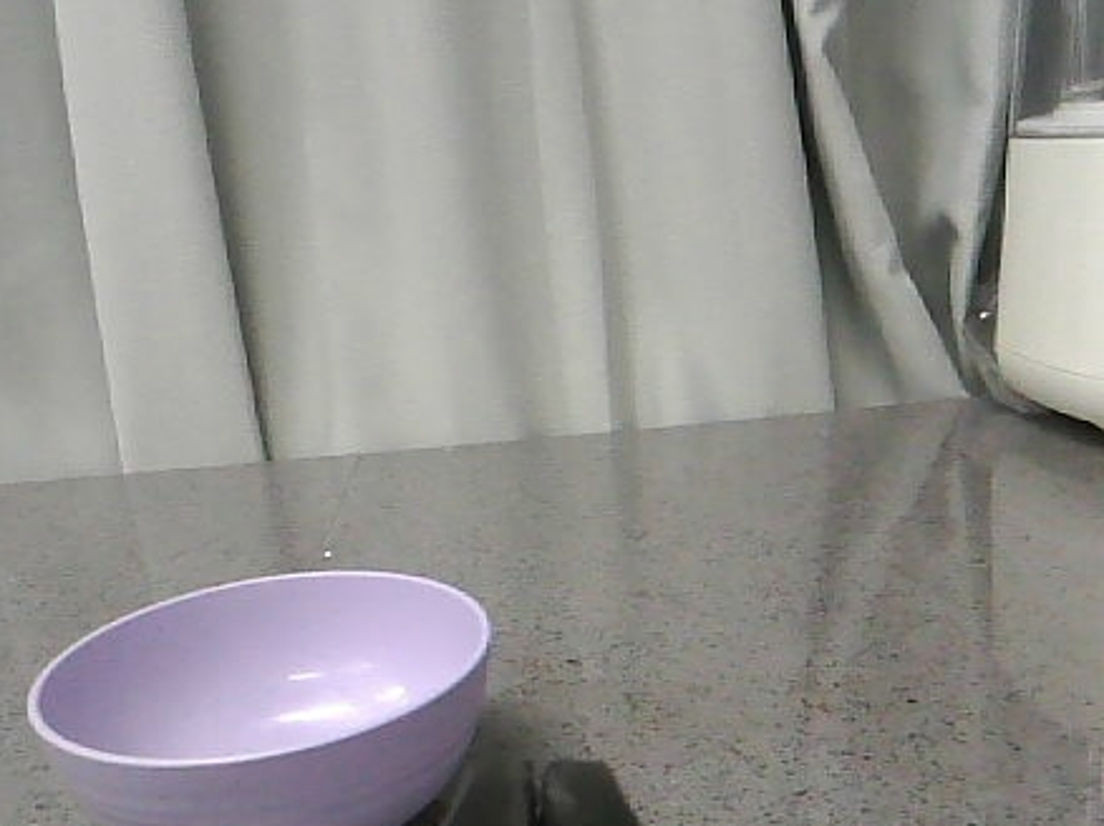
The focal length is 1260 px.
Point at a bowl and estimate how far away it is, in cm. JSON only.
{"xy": [253, 726], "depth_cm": 41.8}
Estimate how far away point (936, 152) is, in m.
0.83
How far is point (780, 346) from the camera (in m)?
0.82
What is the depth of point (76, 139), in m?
0.77
